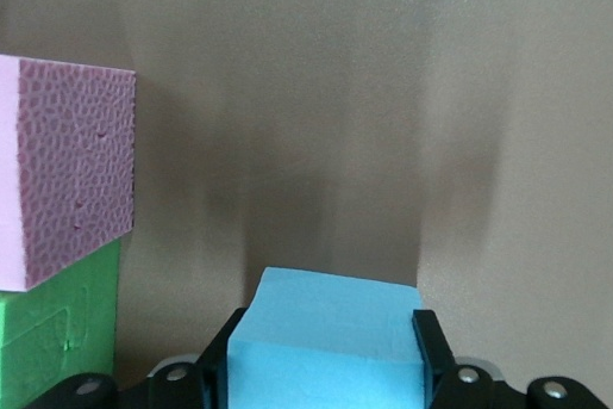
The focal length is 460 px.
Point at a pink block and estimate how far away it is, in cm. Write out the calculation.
Position in the image: (56, 121)
Endpoints: (57, 62), (57, 271)
Apparent size = 271 - 62 = 209 px
True size ~ 5.8 cm
Depth = focal length * true size / apparent size = 460 * 5.8 / 209 = 12.8 cm
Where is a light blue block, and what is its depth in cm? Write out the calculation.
Position in the image: (326, 365)
Endpoints: (229, 361), (421, 361)
Apparent size = 421 - 229 = 192 px
True size ~ 5.2 cm
Depth = focal length * true size / apparent size = 460 * 5.2 / 192 = 12.5 cm
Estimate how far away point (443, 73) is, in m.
0.168
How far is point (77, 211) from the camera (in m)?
0.139
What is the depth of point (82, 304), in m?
0.155
